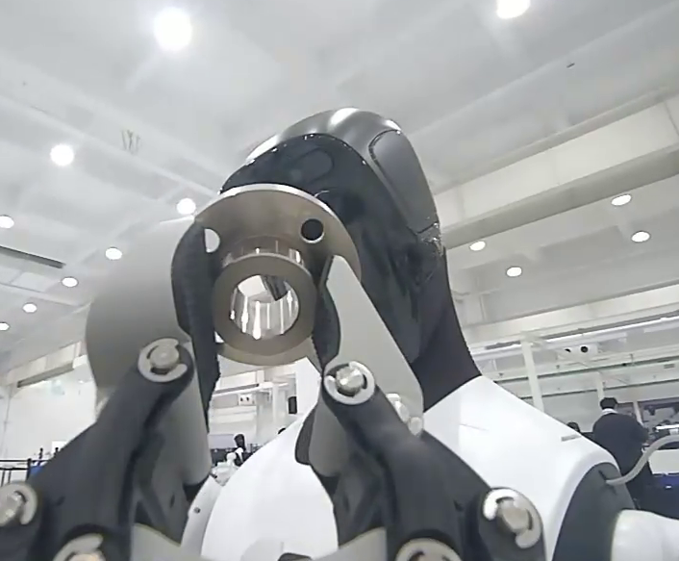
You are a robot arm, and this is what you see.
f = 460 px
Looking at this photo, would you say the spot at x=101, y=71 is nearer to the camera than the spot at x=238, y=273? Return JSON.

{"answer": false}

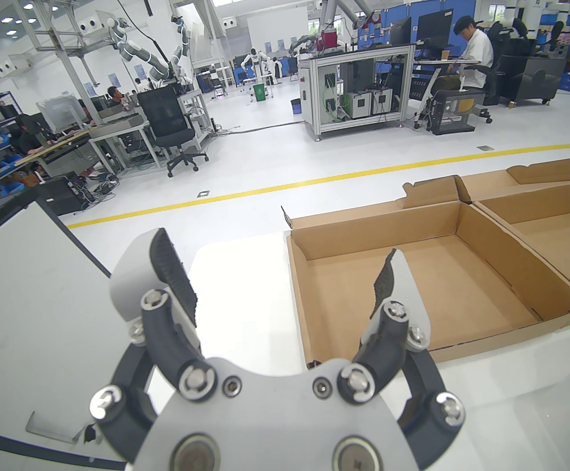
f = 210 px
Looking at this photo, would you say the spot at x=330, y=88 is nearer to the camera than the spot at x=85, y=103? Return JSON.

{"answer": true}

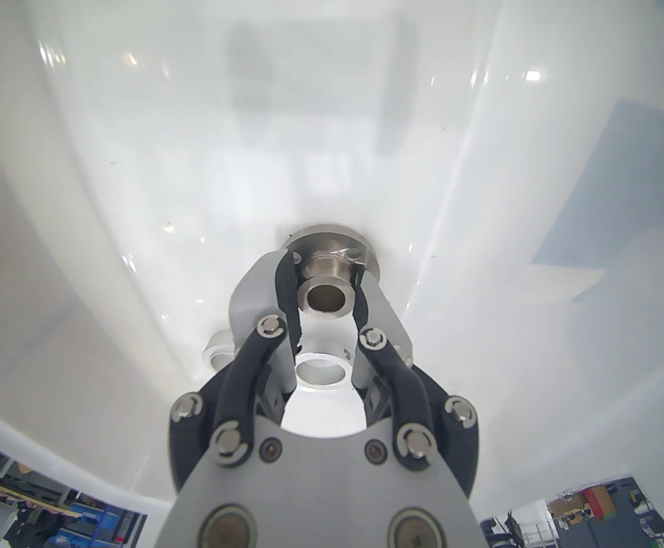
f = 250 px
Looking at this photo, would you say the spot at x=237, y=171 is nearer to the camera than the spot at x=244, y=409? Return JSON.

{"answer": false}

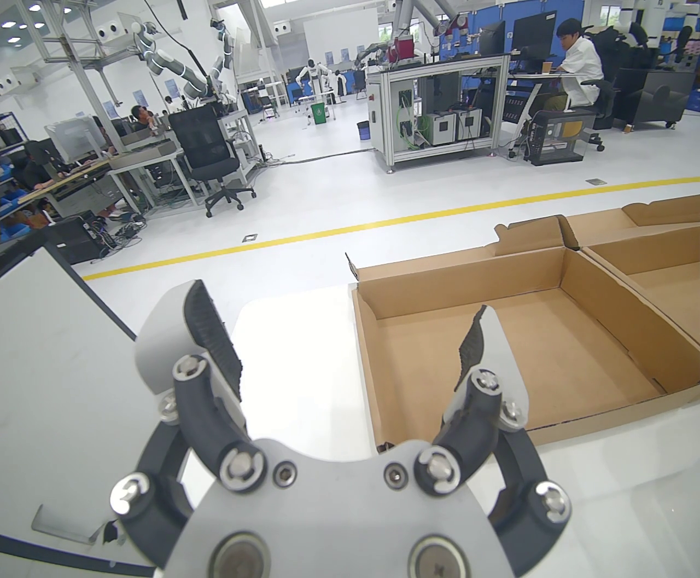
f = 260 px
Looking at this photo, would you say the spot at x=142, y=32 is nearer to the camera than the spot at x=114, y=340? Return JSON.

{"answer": false}

